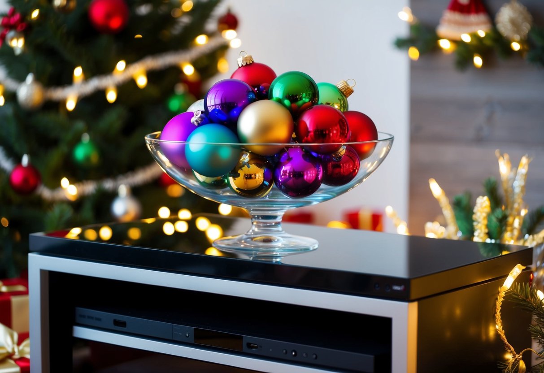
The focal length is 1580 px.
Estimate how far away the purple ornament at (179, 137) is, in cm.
199.9
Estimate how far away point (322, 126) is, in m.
1.936
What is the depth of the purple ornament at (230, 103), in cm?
197.2
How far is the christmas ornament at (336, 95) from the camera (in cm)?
205.4
